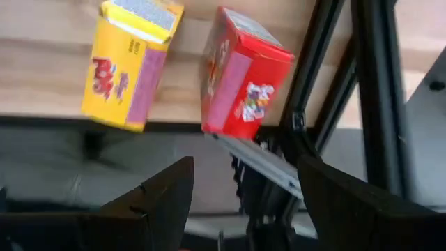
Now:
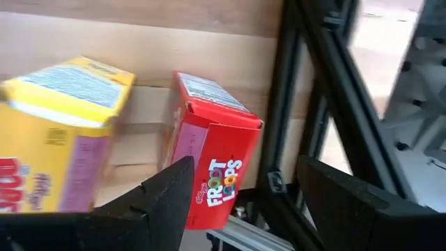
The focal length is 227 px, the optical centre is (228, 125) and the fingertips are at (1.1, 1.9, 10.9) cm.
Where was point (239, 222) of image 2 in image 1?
[260, 148]
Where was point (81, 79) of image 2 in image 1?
[147, 5]
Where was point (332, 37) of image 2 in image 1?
out of view
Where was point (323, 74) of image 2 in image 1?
[358, 18]
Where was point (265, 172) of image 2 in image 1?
[290, 111]
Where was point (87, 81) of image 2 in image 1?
[151, 8]
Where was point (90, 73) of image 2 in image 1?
[153, 2]
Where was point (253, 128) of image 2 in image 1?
[287, 62]
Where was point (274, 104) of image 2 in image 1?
[309, 48]
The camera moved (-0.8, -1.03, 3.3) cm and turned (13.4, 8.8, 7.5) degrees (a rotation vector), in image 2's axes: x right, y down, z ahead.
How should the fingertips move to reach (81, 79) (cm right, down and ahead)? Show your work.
Match in image 1: (147, 5)
Lens distortion: small
Without the rotation = (147, 5) rotated by (-13.4, -8.8, -7.5) degrees = (102, 74)
Parallax in x = 102 - 81 = 21 px
Pixels from centre = 102 - 228 = -126 px
Depth = (focal length × move right - pixels from centre × move ahead) / parallax = (227 × (-0.8) - (-126) × 3.3) / 21 = (-181.6 - (-415.8)) / 21 = 234.2 / 21 = 11.2 cm
Right of the camera = (x - centre x) × depth / focal length = (81 - 228) × 11.2 / 227 = -7.3 cm
Down from the camera = (y - centre y) × depth / focal length = (79 - 125) × 11.2 / 227 = -2.3 cm
From the fingertips = (right, down, depth) - fingertips = (-7.3, -2.3, 11.2) - (1.1, 1.9, 10.9) = (-8.4, -4.2, 0.3) cm
Between the fingers? no
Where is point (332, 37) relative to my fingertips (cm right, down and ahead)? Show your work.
Match in image 1: out of view, so can't triangulate
Estimated depth ≈ 16.8 cm
Right of the camera = (x - centre x) × depth / focal length = (332 - 228) × 16.8 / 227 = 7.7 cm
Down from the camera = (y - centre y) × depth / focal length = (37 - 125) × 16.8 / 227 = -6.5 cm
From the fingertips = (right, down, depth) - fingertips = (7.7, -6.5, 16.8) - (1.1, 1.9, 10.9) = (6.6, -8.4, 5.9) cm
Between the fingers? no
